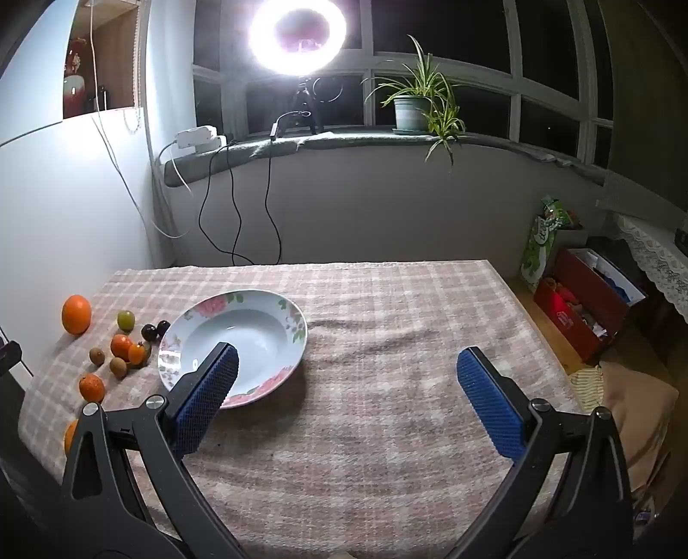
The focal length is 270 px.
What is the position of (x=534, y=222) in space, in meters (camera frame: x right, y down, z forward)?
(0.605, -0.159, 0.684)

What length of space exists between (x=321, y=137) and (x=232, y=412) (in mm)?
600

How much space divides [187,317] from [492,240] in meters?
0.803

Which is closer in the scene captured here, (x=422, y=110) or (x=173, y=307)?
(x=173, y=307)

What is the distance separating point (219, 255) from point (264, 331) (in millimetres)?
529

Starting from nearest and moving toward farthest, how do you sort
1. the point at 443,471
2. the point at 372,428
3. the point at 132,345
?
the point at 443,471 < the point at 372,428 < the point at 132,345

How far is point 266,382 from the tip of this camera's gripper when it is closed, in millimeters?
137

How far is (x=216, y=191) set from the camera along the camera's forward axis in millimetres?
623

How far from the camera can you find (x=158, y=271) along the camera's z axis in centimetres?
44.2

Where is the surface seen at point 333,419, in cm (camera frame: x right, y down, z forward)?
(-1.1, 13.2, 21.0)

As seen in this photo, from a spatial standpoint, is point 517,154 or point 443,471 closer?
point 443,471

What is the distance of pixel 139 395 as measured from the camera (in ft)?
0.687

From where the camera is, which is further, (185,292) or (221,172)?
(221,172)

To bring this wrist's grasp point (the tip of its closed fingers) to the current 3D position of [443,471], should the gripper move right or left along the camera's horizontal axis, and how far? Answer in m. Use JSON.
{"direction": "right", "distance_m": 0.077}

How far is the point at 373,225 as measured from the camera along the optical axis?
2.297 ft

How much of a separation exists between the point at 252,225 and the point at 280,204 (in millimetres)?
100

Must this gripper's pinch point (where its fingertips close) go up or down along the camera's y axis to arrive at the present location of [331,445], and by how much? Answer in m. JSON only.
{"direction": "down", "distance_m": 0.109}

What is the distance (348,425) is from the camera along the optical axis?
0.668 ft

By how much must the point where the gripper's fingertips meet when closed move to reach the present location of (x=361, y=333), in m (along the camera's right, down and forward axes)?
(0.018, 0.036, 0.177)

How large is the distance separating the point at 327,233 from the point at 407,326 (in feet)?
1.475

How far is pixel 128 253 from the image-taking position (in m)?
0.524

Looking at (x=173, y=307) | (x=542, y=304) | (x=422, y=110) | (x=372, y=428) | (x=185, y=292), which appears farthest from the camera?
(x=542, y=304)

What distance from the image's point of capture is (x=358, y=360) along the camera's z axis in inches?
10.69

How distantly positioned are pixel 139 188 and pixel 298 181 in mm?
467

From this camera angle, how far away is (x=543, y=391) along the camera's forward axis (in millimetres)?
198

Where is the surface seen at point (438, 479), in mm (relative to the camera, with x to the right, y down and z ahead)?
(74, 165, 152)

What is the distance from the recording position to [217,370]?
87 mm
